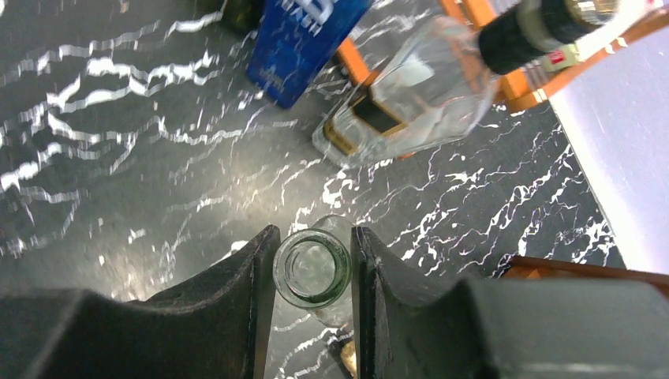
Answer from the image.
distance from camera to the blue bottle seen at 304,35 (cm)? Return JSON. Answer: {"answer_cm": 24.0}
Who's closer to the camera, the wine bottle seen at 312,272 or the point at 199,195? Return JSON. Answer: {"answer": "wine bottle seen at 312,272"}
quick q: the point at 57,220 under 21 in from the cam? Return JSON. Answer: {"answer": true}
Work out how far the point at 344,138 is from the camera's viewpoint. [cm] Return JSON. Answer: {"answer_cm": 31.2}
